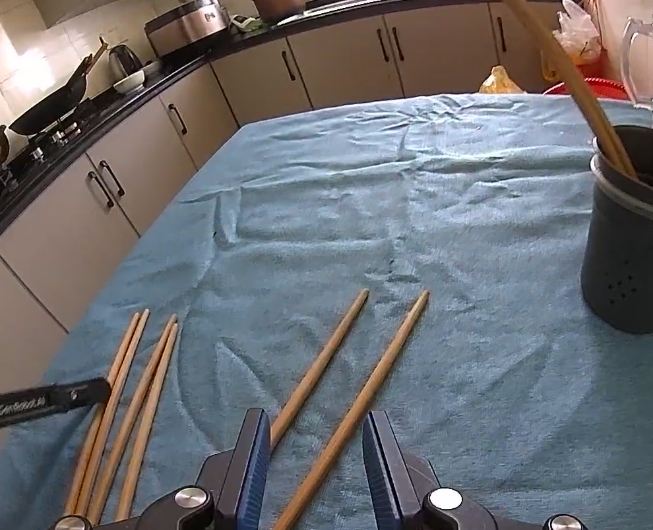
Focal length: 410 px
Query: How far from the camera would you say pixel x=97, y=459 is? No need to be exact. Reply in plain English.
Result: Measured from the camera, pixel x=97, y=459 is 22 cm away.
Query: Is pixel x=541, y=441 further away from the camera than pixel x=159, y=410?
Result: No
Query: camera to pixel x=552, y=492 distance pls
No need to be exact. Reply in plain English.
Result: In this image, the depth of pixel x=552, y=492 is roughly 14 cm.
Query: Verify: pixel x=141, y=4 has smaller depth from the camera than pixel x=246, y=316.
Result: No
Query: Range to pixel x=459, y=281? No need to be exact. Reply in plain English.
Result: The estimated depth of pixel x=459, y=281 from the camera is 26 cm.
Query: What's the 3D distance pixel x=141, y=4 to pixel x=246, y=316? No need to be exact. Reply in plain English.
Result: The vector from pixel x=141, y=4 to pixel x=246, y=316 has a length of 227 cm.
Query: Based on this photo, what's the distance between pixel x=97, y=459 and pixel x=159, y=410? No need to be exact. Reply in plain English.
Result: The actual distance between pixel x=97, y=459 and pixel x=159, y=410 is close to 6 cm.
